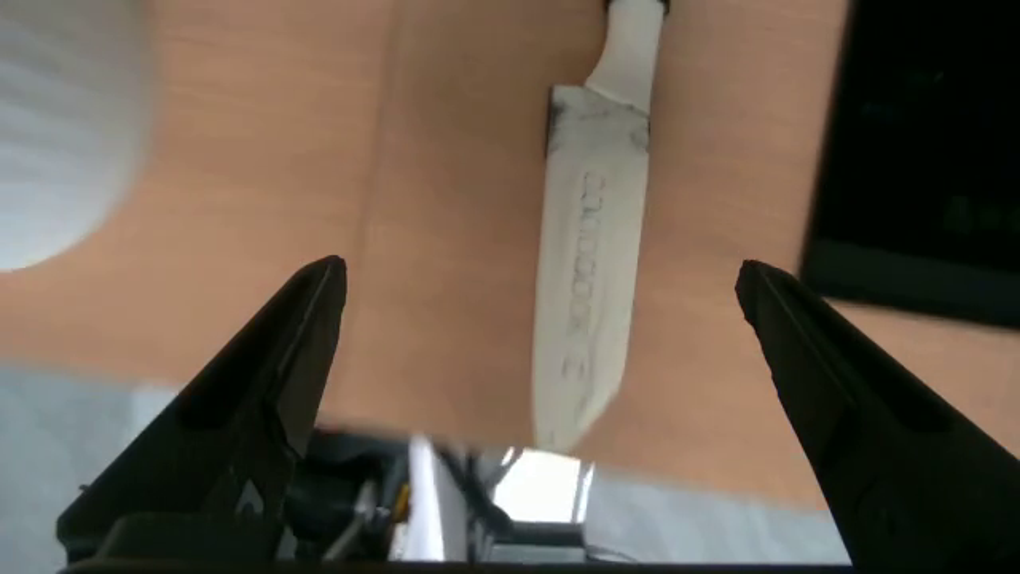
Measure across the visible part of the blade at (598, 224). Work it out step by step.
Real size ≈ 4.5 cm
Edges: (543, 218), (641, 229)
Size in pixels = √((641 − 543)² + (229 − 218)²) = 99 px
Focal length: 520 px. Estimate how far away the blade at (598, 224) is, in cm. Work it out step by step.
Distance = focal length × real size ÷ size in pixels = 520 × 4.5 ÷ 99 = 23.6 cm
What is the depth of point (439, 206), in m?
0.25
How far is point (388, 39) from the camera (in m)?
0.25
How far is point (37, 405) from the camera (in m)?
1.04
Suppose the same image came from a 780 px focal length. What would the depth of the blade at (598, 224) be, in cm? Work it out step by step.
Distance = focal length × real size ÷ size in pixels = 780 × 4.5 ÷ 99 = 35.5 cm
